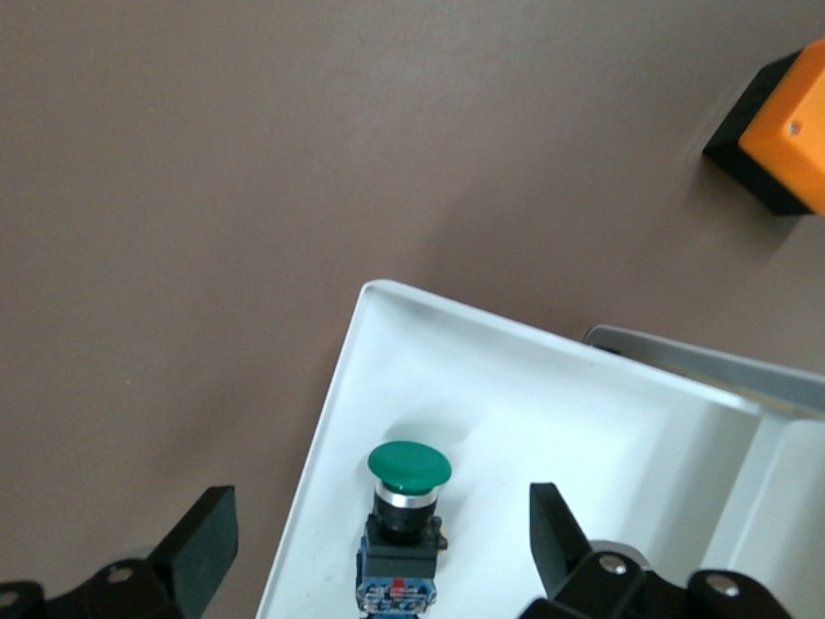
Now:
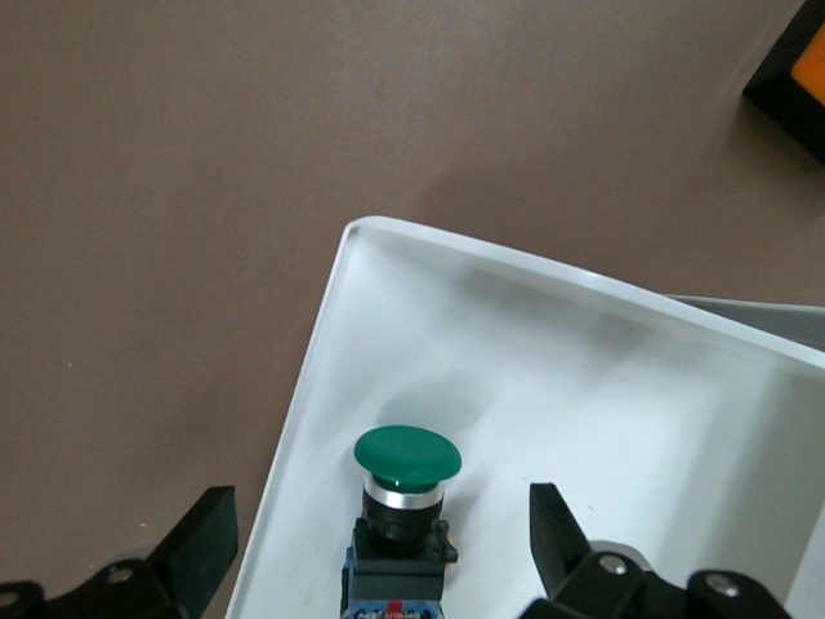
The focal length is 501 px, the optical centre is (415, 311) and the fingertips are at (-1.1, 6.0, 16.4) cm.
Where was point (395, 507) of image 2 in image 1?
[399, 506]
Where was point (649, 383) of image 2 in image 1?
[608, 409]
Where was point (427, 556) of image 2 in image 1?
[424, 544]
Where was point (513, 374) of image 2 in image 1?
[496, 402]
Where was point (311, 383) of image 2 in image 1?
[333, 407]
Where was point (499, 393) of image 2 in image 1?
[484, 417]
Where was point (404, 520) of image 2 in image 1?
[406, 516]
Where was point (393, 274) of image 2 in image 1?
[400, 322]
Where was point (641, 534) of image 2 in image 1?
[601, 528]
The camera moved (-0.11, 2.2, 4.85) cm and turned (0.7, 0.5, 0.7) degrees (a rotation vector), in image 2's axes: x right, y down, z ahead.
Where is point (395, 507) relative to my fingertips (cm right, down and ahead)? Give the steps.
Same point in image 1: (399, 506)
Lens distortion: small
Corrected for the turn = (399, 506) rotated by (-0.7, -0.5, -0.7) degrees = (397, 513)
Parallax in y = 513 - 507 = 6 px, too small to triangulate
Depth: about 16.6 cm
Right of the camera = (x - centre x) * depth / focal length = (395 - 415) * 16.6 / 501 = -0.7 cm
Down from the camera = (y - centre y) * depth / focal length = (507 - 311) * 16.6 / 501 = 6.5 cm
From the fingertips = (right, down, depth) - fingertips = (-0.7, 6.5, 16.6) - (-1.1, 6.0, 16.4) = (0.4, 0.5, 0.2) cm
Between the fingers? yes
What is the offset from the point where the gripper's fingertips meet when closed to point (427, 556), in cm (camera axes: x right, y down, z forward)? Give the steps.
Same point in image 1: (424, 544)
Lens distortion: small
Corrected for the turn = (424, 544) rotated by (-0.7, -0.5, -0.7) degrees = (423, 551)
Parallax in y = 551 - 556 = -5 px, too small to triangulate
Depth: about 17.2 cm
Right of the camera = (x - centre x) * depth / focal length = (427 - 415) * 17.2 / 501 = 0.4 cm
Down from the camera = (y - centre y) * depth / focal length = (556 - 311) * 17.2 / 501 = 8.4 cm
From the fingertips = (right, down, depth) - fingertips = (0.4, 8.4, 17.2) - (-1.1, 6.0, 16.4) = (1.5, 2.4, 0.8) cm
Between the fingers? no
